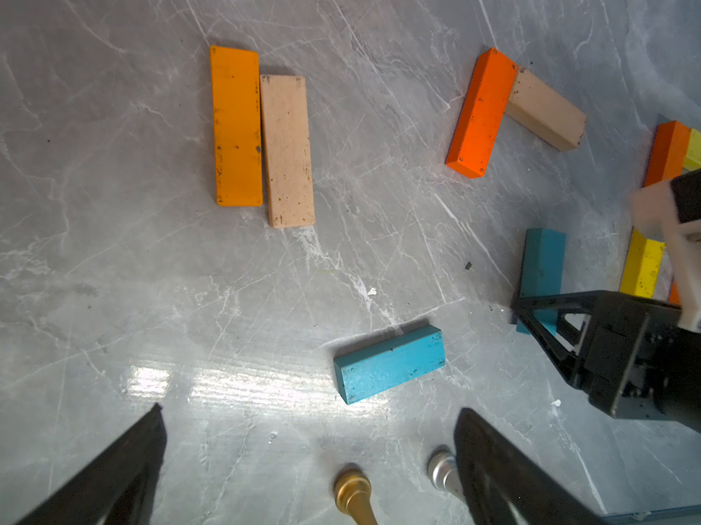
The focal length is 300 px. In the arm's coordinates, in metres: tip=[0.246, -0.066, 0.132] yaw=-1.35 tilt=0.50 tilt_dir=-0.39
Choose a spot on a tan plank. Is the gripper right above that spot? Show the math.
Tan plank: pixel (291, 211)
Where the gripper would land: (261, 323)
Gap right in the image ≈ 0.018 m
Gap up in the image ≈ 0.073 m
Image right, in the arm's axes = (cos(yaw), sin(yaw)) = (cos(-1.35), sin(-1.35)) = (0.219, -0.976)
Image up, in the arm's axes = (-sin(yaw), cos(yaw)) = (0.976, 0.219)
Move = gap right · image right + gap up · image up = 0.018 · (0.219, -0.976) + 0.073 · (0.976, 0.219) = (0.075, -0.002) m
Target = tip + move = (0.246, -0.066) + (0.075, -0.002) = (0.321, -0.068) m
Distance to move = √(0.075² + (-0.002)²) = 0.075 m
Lined up (within 0.02 m)? 0.075 ≥ 0.02, so no
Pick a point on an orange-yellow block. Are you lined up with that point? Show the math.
Orange-yellow block: pixel (235, 71)
Where the gripper would land: (261, 323)
Gap right in the image ≈ -0.016 m
Gap up in the image ≈ 0.150 m
Image right, in the arm's axes = (cos(yaw), sin(yaw)) = (cos(-1.35), sin(-1.35)) = (0.219, -0.976)
Image up, in the arm's axes = (-sin(yaw), cos(yaw)) = (0.976, 0.219)
Move = gap right · image right + gap up · image up = -0.016 · (0.219, -0.976) + 0.150 · (0.976, 0.219) = (0.143, 0.048) m
Target = tip + move = (0.246, -0.066) + (0.143, 0.048) = (0.389, -0.018) m
Distance to move = √(0.143² + 0.048²) = 0.151 m
Lined up (within 0.02 m)? 0.151 ≥ 0.02, so no
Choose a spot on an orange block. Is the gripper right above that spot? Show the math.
Orange block: pixel (493, 77)
Where the gripper would land: (261, 323)
Gap right in the image ≈ 0.180 m
Gap up in the image ≈ 0.173 m
Image right, in the arm's axes = (cos(yaw), sin(yaw)) = (cos(-1.35), sin(-1.35)) = (0.219, -0.976)
Image up, in the arm's axes = (-sin(yaw), cos(yaw)) = (0.976, 0.219)
Move = gap right · image right + gap up · image up = 0.180 · (0.219, -0.976) + 0.173 · (0.976, 0.219) = (0.208, -0.138) m
Target = tip + move = (0.246, -0.066) + (0.208, -0.138) = (0.454, -0.204) m
Distance to move = √(0.208² + (-0.138)²) = 0.250 m
Lined up (within 0.02 m)? 0.250 ≥ 0.02, so no
